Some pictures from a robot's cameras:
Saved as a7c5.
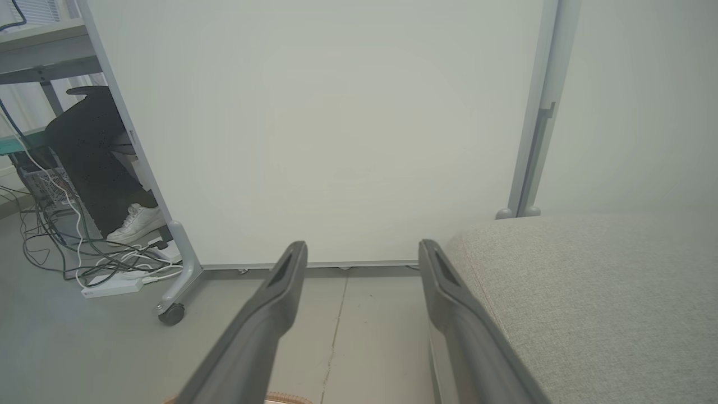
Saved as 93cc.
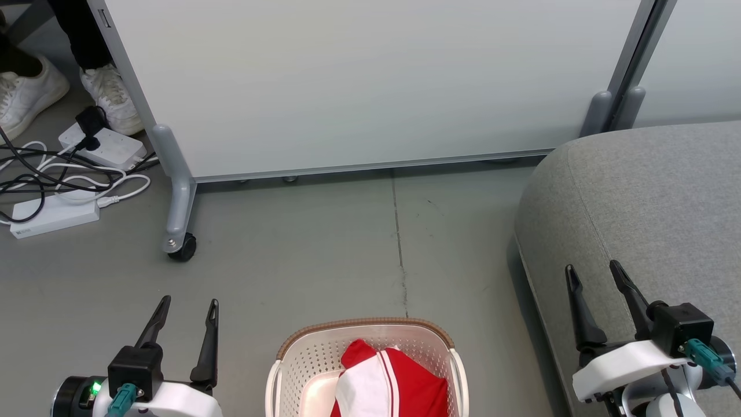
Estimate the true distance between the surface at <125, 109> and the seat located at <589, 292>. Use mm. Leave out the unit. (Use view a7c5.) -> 998
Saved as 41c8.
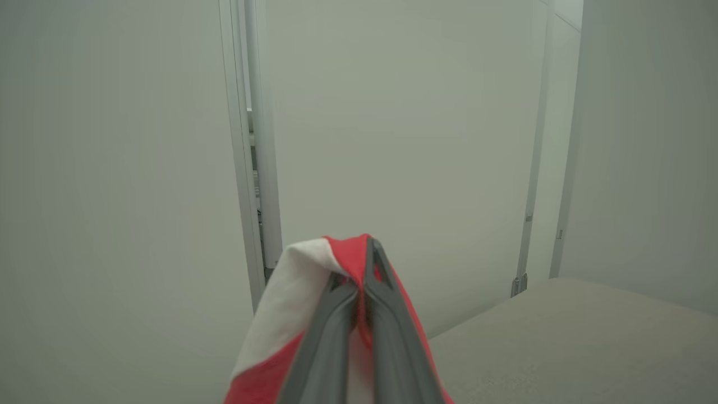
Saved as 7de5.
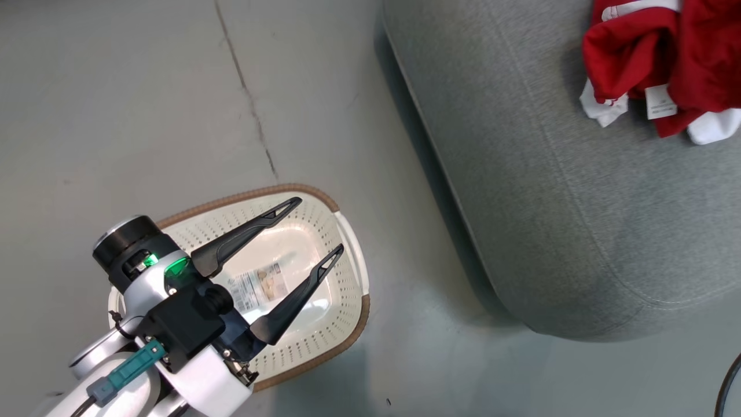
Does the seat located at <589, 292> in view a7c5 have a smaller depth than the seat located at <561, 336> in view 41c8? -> Yes.
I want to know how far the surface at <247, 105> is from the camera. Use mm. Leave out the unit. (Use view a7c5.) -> 664
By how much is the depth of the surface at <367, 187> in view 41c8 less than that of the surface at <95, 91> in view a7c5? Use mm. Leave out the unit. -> 516
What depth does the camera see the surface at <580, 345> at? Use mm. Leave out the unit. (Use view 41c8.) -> 416
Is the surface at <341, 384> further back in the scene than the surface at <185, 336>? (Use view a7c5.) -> No.
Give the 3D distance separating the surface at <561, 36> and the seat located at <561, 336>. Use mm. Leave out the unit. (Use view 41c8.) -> 973
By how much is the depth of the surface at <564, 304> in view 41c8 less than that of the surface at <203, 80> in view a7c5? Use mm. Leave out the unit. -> 112
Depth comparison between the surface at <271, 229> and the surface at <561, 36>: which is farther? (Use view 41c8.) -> surface at <561, 36>
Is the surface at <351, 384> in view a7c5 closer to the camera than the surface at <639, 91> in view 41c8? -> Yes.
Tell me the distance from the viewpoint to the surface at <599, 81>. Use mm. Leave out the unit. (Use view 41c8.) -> 795
